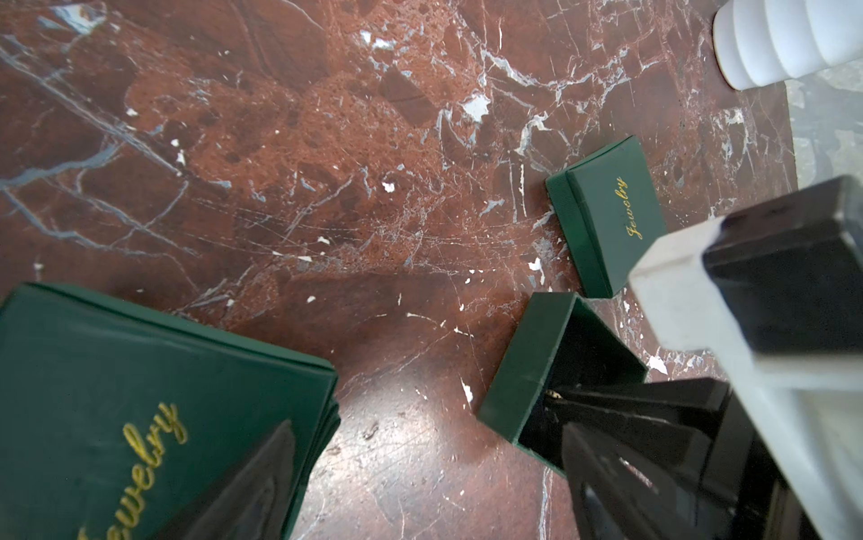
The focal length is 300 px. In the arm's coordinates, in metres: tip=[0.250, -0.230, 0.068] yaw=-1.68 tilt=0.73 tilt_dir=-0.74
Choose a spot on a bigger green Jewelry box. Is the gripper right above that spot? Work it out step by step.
Bigger green Jewelry box: at (106, 364)
Where the gripper would land: (373, 392)
Error right in the picture ≈ -0.084 m
Error up in the picture ≈ 0.026 m
Picture right, in the arm's axes = (cos(yaw), sin(yaw)) = (cos(-1.68), sin(-1.68)) = (-0.109, -0.994)
Picture up, in the arm's axes = (-sin(yaw), cos(yaw)) = (0.994, -0.109)
Move = error right × picture right + error up × picture up = -0.084 × (-0.109, -0.994) + 0.026 × (0.994, -0.109) = (0.035, 0.081) m
Target = tip + move = (0.250, -0.230) + (0.035, 0.081) = (0.285, -0.149) m
Distance to move = √(0.035² + 0.081²) = 0.088 m
Lined up (within 0.02 m)? 0.088 ≥ 0.02, so no
